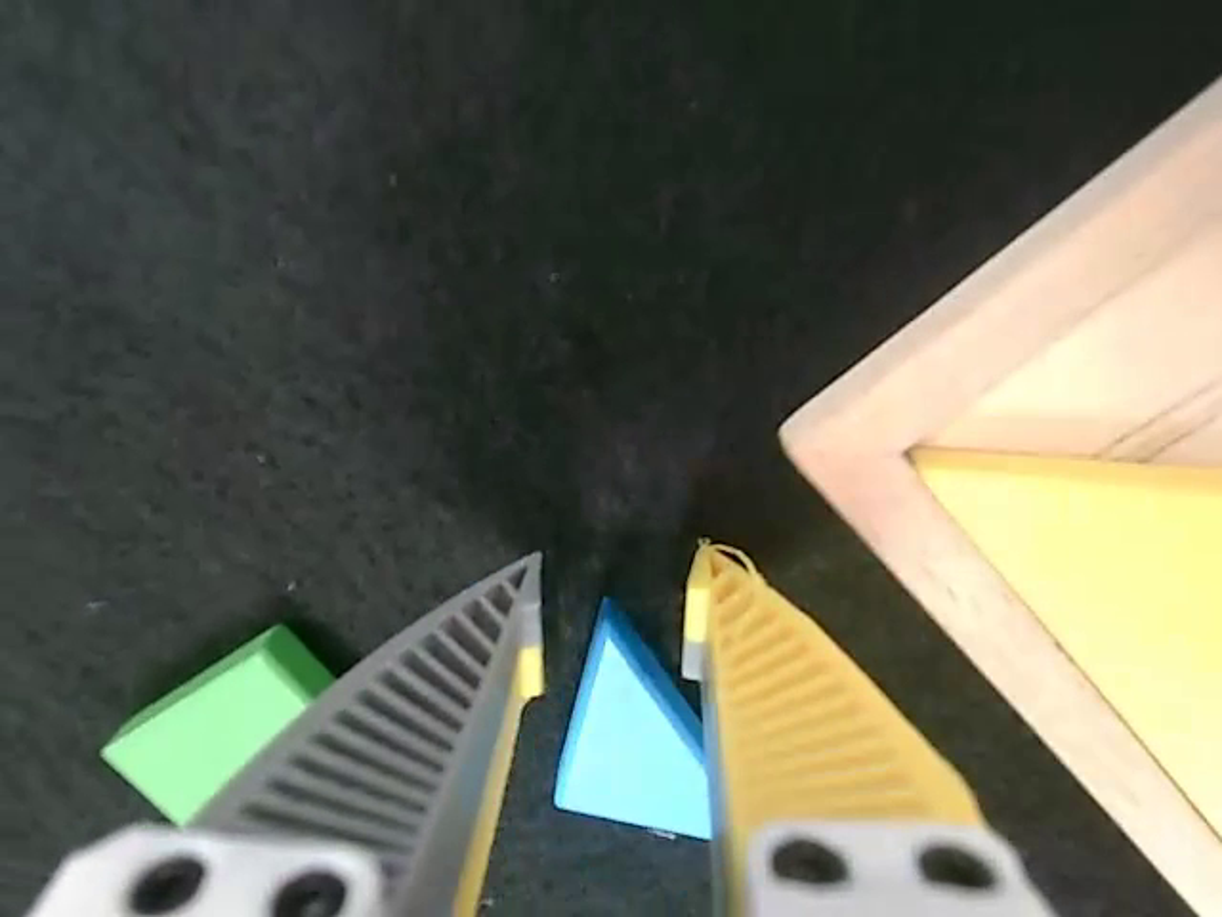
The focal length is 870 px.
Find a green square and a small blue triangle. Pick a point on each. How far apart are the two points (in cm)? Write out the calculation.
Green square: at (180, 749), depth ≈ 12.4 cm
Small blue triangle: at (634, 749), depth ≈ 12.9 cm
Offset in the image plane ≈ 6.5 cm
Depth offset = 12.9 − 12.4 = 0.5 cm
Distance = √(offset in the image plane² + depth offset²) = √(6.5² + 0.5²) = 6.5 cm
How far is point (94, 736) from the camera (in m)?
0.138
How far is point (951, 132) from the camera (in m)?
0.099
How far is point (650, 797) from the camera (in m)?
0.132
